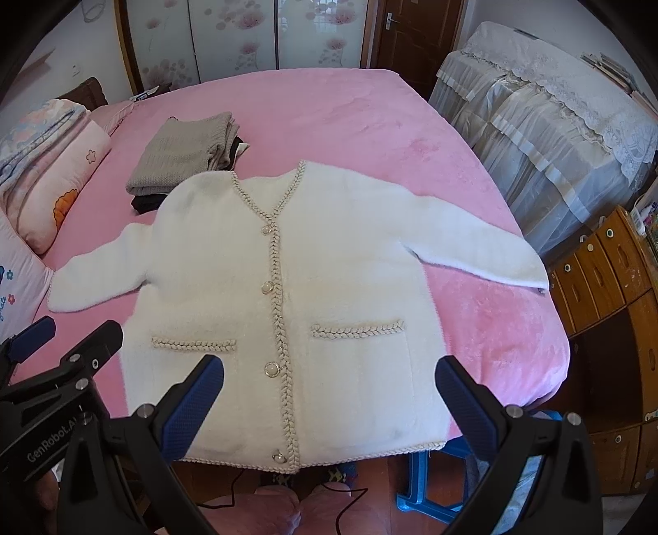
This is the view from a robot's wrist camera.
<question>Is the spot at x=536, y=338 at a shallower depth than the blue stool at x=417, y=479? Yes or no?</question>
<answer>Yes</answer>
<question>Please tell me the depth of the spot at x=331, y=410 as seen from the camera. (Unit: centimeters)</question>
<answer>About 31.9 centimeters</answer>
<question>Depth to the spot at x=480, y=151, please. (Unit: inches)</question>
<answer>About 41.5 inches</answer>
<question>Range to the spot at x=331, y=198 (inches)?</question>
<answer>About 19.6 inches</answer>
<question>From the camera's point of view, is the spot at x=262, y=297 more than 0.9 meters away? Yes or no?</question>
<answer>No</answer>
